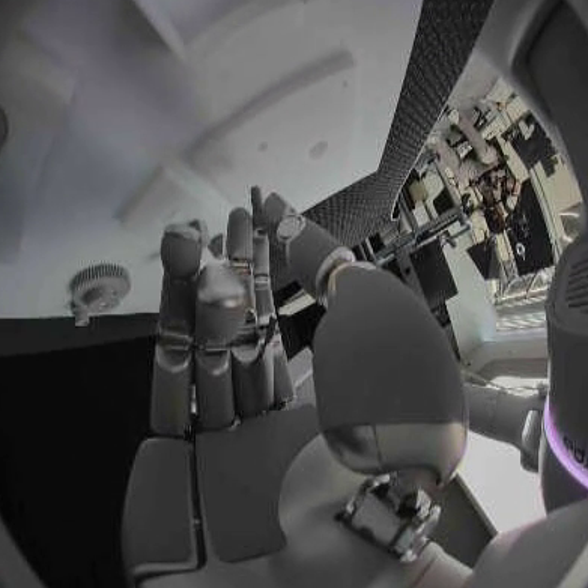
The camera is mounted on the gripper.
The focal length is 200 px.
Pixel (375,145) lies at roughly 180 millimeters from the camera.
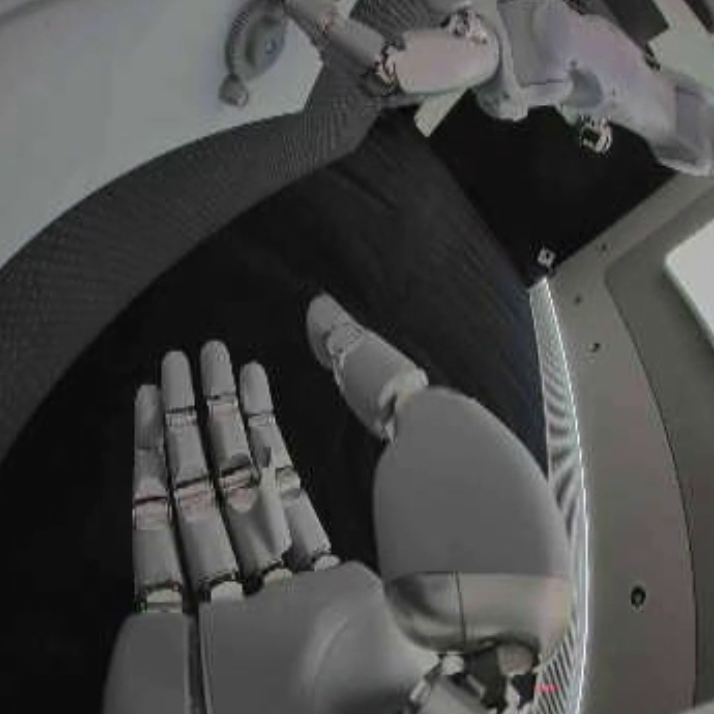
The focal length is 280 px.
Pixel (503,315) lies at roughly 1936 millimeters from the camera.
